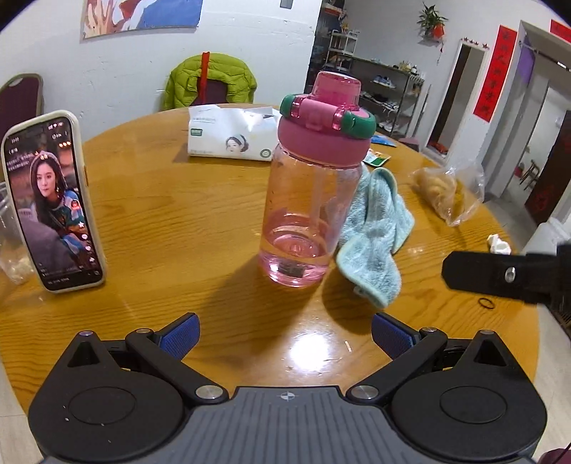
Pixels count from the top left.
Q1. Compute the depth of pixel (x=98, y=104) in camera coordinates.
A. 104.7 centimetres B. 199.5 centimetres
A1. A. 104.7 centimetres

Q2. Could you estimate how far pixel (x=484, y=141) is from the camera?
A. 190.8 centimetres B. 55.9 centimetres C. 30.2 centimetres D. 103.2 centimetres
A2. A. 190.8 centimetres

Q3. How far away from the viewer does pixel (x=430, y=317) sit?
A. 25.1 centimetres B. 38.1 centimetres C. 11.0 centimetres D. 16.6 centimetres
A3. A. 25.1 centimetres

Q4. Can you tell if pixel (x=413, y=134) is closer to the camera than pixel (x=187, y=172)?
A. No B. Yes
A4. A. No

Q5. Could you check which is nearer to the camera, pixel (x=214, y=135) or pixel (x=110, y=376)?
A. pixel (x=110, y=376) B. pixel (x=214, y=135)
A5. A. pixel (x=110, y=376)

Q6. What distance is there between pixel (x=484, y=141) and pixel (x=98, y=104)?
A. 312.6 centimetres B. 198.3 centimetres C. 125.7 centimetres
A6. A. 312.6 centimetres

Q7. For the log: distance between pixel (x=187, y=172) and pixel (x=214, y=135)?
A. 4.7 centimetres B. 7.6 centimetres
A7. B. 7.6 centimetres

